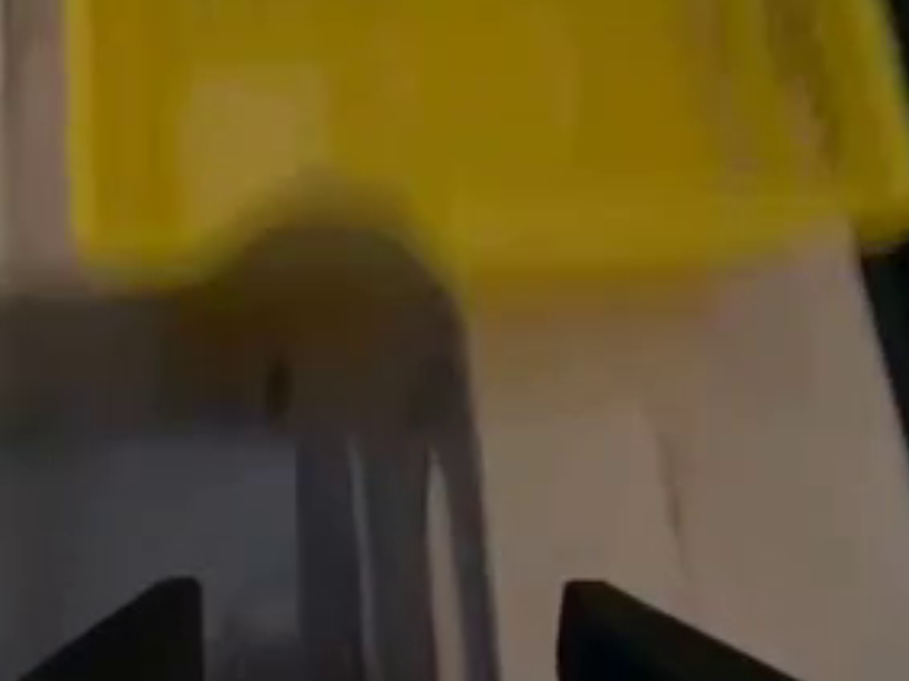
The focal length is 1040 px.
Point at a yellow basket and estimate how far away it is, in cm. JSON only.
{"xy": [557, 59], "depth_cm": 24.9}
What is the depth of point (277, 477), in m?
0.223
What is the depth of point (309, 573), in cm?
21.9
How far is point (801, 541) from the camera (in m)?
0.225
